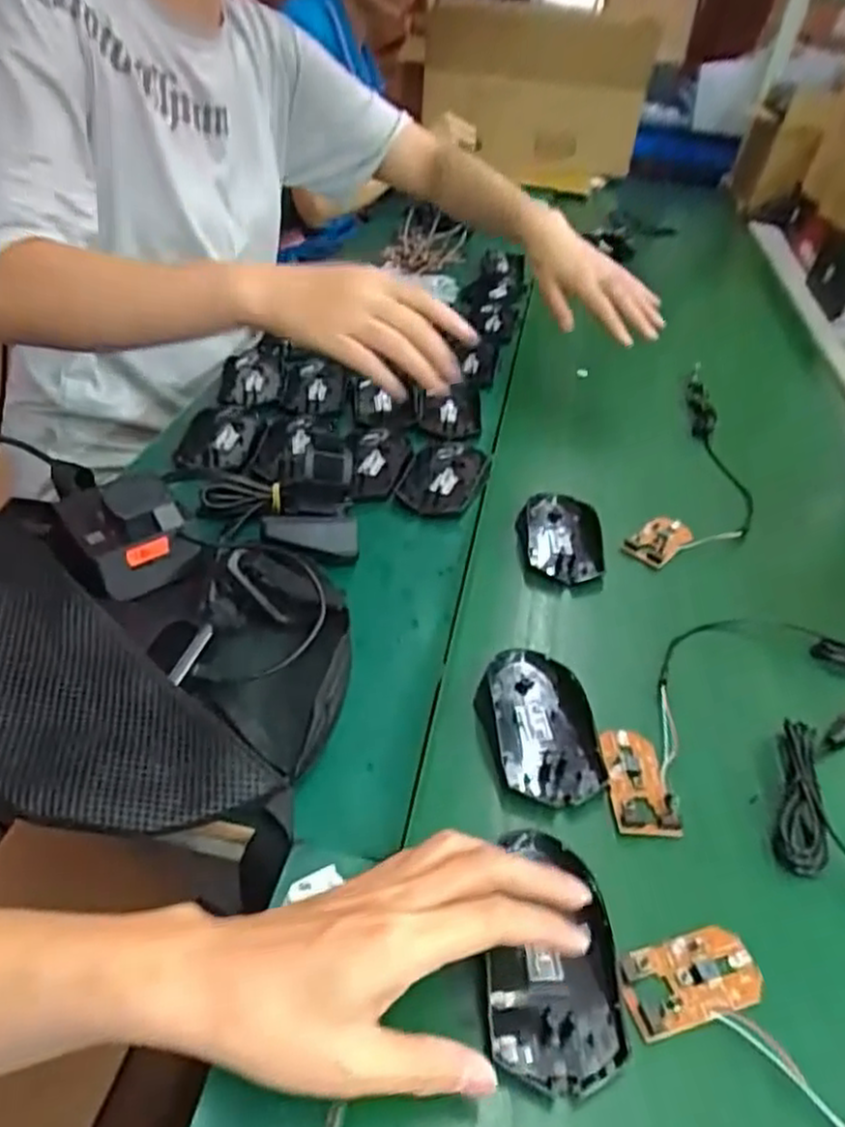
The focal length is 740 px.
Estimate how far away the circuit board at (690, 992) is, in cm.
34.3
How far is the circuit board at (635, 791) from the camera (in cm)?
42.5
